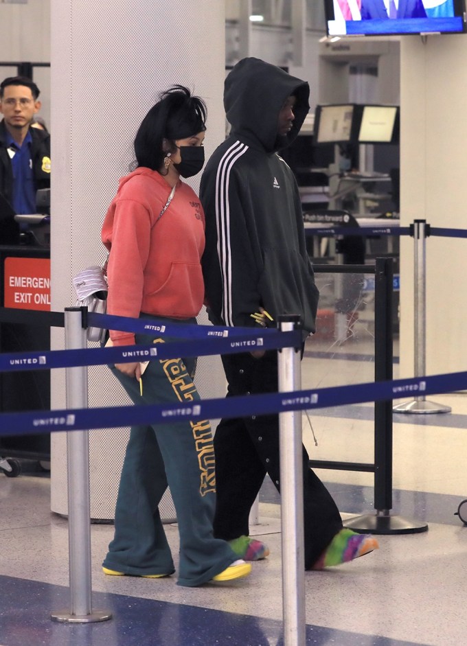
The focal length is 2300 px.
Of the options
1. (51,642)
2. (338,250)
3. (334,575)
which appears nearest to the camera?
(51,642)

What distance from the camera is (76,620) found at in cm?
663

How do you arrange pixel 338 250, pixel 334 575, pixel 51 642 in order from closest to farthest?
1. pixel 51 642
2. pixel 334 575
3. pixel 338 250

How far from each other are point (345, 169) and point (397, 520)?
20.9m

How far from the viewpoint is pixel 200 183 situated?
293 inches

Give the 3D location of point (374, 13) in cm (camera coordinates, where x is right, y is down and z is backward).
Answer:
(94, -205, -1522)

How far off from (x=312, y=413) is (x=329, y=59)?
30.5 meters

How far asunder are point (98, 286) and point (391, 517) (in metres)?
2.09

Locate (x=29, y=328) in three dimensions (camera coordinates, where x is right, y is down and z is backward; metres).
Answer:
(-0.97, 0.03, -10.92)

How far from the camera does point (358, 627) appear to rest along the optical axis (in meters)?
6.50

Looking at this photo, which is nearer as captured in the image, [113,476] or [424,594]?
[424,594]

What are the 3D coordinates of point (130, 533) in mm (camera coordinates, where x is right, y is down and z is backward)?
(-332, 680, -7439)

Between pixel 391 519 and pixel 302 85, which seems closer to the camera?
pixel 302 85

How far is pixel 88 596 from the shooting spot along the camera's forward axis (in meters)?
6.65

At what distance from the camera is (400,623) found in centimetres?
656

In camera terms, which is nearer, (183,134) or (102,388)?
(183,134)

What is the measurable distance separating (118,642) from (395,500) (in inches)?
130

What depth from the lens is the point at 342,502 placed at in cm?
942

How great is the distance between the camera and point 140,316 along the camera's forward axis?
708 centimetres

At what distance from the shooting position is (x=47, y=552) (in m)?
8.14

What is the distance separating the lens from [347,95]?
144ft

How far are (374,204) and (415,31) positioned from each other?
47.1 feet

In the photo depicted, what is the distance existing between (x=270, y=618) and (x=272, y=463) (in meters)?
0.77
